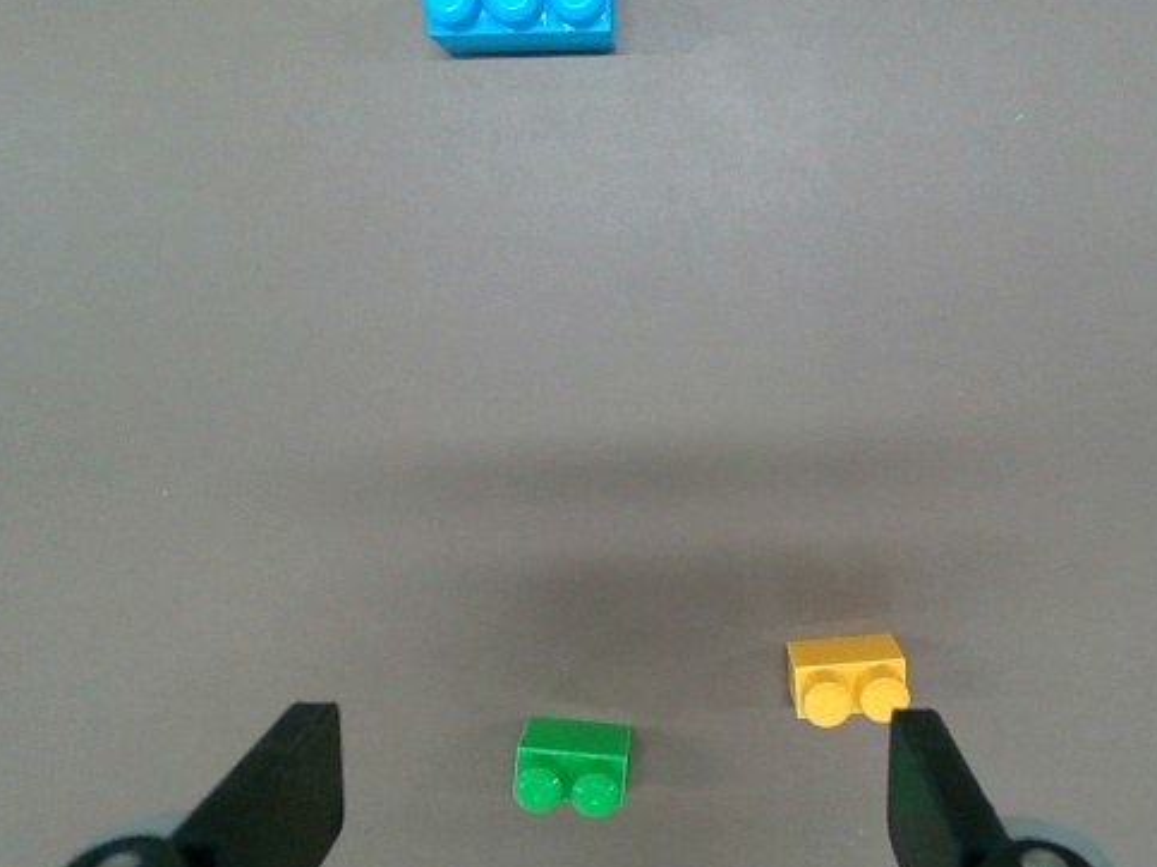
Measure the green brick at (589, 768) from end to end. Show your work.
Real span ≈ 6.3 cm
Edge pixels: (517, 762), (629, 772)
Span in the image = sqrt((629 - 517)^2 + (772 - 762)^2) = 112 px
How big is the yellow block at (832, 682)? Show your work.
Real span ≈ 6.5 cm
Edge pixels: (788, 687), (905, 674)
Span in the image = sqrt((905 - 788)^2 + (687 - 674)^2) = 118 px
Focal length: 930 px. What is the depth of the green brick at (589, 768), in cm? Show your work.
Depth = focal length * real span / span in the image = 930 * 6.3 / 112 = 52.3 cm
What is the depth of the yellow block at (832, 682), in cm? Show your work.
Depth = focal length * real span / span in the image = 930 * 6.5 / 118 = 51.2 cm
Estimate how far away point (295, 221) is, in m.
0.519
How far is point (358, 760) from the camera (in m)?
0.560
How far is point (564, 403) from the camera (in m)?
0.532
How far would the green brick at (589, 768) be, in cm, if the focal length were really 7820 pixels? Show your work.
Depth = focal length * real span / span in the image = 7820 * 6.3 / 112 = 439.9 cm
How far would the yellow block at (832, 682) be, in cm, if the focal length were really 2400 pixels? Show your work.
Depth = focal length * real span / span in the image = 2400 * 6.5 / 118 = 132.2 cm
